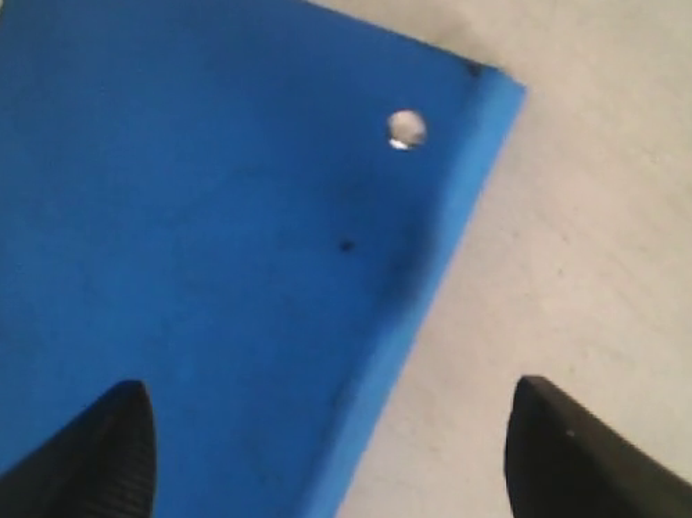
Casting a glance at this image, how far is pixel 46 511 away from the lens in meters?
0.078

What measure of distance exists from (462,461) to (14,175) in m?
0.154

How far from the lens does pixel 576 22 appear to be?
0.147 m

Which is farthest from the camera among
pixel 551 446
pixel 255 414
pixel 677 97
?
pixel 255 414

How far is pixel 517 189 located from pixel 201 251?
0.080 m

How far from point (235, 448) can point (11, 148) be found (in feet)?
0.376

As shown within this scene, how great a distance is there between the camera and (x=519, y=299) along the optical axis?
0.506 feet

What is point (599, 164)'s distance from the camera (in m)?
0.146

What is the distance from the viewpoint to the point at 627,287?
0.145 metres

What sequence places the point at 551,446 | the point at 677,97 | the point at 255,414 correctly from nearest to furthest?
1. the point at 551,446
2. the point at 677,97
3. the point at 255,414

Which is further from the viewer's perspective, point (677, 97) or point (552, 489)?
point (677, 97)

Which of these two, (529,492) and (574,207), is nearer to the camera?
(529,492)

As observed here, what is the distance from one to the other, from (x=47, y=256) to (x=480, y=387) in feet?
0.426

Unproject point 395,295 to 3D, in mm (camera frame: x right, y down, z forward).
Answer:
(11, 8, 154)

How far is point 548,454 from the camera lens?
0.333 feet

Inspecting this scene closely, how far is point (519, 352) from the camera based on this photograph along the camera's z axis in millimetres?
155

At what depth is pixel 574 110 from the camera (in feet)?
0.485

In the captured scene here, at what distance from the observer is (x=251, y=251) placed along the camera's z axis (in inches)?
6.61

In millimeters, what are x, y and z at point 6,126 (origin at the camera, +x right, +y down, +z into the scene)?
(-104, -40, 207)

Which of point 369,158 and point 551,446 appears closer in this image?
point 551,446

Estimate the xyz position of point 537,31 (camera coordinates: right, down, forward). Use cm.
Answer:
(4.2, -5.0, 15.1)

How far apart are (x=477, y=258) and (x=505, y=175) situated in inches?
0.78

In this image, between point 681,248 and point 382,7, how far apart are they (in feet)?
0.286
